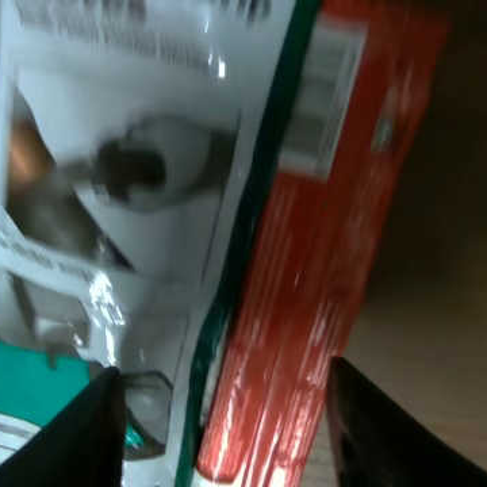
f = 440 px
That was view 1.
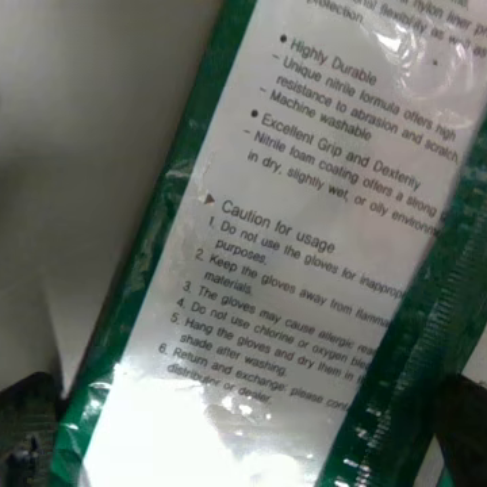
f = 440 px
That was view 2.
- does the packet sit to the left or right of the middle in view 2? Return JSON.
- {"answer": "right"}
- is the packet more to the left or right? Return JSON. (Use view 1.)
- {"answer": "right"}
